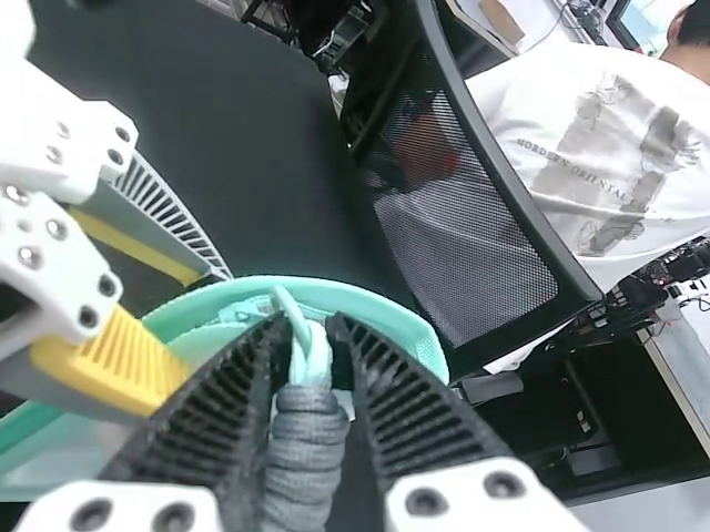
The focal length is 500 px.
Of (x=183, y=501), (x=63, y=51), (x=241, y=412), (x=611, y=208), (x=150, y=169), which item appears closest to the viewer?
(x=183, y=501)

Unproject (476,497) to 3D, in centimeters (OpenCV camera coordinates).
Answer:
(1.9, 3.5, 7.5)

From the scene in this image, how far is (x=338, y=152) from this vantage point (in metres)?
0.71

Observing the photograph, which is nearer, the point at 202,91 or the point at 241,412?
the point at 241,412

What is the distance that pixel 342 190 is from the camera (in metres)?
0.67

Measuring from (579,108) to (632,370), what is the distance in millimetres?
1149

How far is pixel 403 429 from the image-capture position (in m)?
0.09

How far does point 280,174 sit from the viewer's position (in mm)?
586

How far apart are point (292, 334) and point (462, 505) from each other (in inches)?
2.48

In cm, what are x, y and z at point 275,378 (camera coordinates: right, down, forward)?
(-1.7, 2.7, 11.5)

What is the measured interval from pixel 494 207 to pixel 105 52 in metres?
0.46

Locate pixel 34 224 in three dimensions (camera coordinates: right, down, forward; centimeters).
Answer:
(-6.5, -0.7, 10.5)

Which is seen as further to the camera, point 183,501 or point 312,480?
point 312,480

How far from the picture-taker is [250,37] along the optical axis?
71.5 centimetres

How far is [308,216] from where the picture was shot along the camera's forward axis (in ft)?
1.91

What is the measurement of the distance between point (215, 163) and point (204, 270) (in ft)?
1.15

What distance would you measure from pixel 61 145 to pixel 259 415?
3.22 inches

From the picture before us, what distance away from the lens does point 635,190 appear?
2.287 ft

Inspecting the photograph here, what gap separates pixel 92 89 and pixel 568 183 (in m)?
0.60

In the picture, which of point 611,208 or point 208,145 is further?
point 611,208

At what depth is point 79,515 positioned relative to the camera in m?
0.07

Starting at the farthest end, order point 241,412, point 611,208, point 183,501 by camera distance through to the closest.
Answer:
point 611,208 → point 241,412 → point 183,501

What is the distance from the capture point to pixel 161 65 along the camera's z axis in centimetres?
54.3
